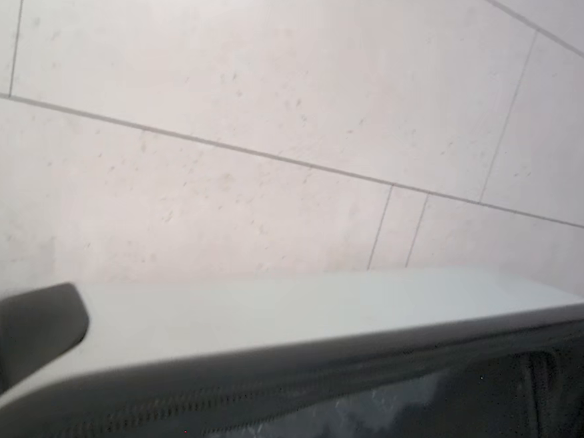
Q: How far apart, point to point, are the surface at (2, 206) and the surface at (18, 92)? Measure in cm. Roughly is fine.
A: 5 centimetres
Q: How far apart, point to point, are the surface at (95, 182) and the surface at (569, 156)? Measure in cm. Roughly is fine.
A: 40 centimetres
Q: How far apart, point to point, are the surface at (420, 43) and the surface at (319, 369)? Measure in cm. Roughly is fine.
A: 22 centimetres
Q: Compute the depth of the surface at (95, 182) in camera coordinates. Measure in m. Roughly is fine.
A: 0.20 metres
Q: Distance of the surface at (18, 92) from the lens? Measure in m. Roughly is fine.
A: 0.17 metres
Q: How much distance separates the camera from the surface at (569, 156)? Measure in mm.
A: 434 millimetres
